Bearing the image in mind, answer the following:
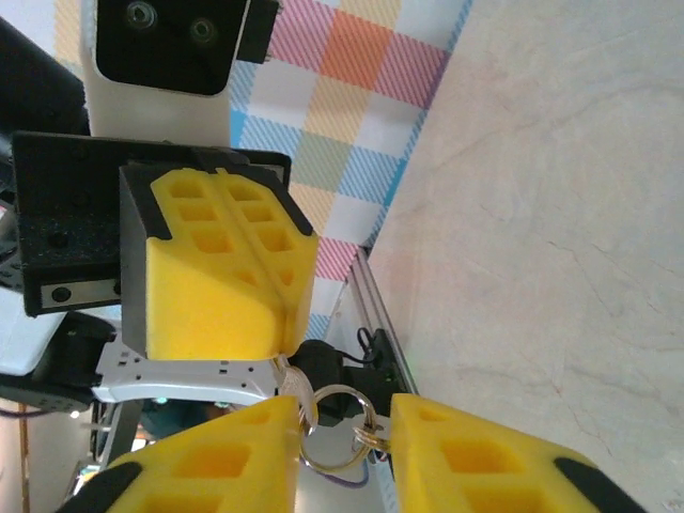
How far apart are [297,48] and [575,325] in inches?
20.32

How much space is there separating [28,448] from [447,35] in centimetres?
509.2

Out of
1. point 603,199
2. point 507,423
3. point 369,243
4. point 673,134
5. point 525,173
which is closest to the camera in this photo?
point 673,134

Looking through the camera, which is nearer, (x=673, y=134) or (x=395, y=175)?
(x=673, y=134)

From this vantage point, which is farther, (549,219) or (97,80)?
(549,219)

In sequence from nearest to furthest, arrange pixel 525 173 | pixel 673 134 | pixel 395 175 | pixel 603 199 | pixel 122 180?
pixel 122 180 → pixel 673 134 → pixel 603 199 → pixel 525 173 → pixel 395 175

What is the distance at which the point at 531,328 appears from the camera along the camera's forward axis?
33.5 cm

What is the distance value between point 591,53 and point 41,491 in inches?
219.32

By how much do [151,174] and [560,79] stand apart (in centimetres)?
36.7

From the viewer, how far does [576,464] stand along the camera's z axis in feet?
0.202

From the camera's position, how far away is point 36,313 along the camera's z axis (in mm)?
149

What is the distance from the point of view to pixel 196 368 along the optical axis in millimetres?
455

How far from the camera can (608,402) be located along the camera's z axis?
261 millimetres

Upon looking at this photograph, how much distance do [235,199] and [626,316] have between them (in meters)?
0.255

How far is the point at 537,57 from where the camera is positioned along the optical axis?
1.302 ft

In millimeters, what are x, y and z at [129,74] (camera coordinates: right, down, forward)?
(-64, -57, 128)

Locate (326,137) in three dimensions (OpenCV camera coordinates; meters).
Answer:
(-0.017, -0.193, 0.672)

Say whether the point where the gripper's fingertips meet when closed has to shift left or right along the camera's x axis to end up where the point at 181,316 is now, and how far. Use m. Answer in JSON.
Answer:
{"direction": "left", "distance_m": 0.040}

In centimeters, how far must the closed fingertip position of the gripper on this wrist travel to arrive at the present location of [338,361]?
41.9

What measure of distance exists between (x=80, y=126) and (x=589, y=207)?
0.324 m

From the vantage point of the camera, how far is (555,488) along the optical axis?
56 mm

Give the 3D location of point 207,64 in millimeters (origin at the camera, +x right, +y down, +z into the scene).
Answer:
(-43, -64, 138)

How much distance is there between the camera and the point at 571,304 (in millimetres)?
303

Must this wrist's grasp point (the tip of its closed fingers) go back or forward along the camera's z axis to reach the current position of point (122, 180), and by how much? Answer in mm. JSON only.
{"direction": "forward", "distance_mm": 28}

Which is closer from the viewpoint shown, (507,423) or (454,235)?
(507,423)

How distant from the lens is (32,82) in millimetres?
177

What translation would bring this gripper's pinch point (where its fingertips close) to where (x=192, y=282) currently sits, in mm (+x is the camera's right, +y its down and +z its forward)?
(-36, -29, 7)
